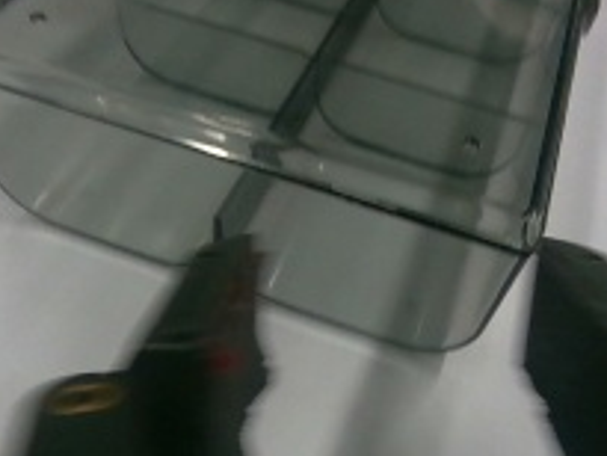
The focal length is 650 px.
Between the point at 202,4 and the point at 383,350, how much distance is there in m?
0.141

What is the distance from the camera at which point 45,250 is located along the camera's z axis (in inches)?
6.34

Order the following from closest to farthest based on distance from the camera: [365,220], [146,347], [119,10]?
1. [146,347]
2. [365,220]
3. [119,10]

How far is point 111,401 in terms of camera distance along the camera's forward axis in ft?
0.223

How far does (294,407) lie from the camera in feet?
0.454

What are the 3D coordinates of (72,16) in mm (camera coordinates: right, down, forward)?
(-58, -53, 168)

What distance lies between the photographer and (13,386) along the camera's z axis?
138mm

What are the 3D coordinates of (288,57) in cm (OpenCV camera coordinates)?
(-0.4, -5.5, 21.4)

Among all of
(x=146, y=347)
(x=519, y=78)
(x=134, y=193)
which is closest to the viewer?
(x=146, y=347)

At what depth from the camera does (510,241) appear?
0.371 feet

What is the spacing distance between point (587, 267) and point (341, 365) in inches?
2.78

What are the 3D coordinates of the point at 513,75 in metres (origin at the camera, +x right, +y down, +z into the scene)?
(0.071, -0.051, 0.216)

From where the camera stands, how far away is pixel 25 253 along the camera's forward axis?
0.526 feet

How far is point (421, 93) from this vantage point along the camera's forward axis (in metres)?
0.206

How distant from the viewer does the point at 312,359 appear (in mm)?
146

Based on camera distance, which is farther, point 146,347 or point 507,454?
point 507,454

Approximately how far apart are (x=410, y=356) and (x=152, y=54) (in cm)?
12.3

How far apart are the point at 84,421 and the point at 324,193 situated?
0.065m

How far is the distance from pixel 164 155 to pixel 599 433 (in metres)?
0.091

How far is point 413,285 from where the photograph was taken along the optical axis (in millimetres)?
131

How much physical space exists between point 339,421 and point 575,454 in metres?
0.064

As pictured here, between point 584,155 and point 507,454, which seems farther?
point 584,155

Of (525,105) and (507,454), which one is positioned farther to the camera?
(525,105)
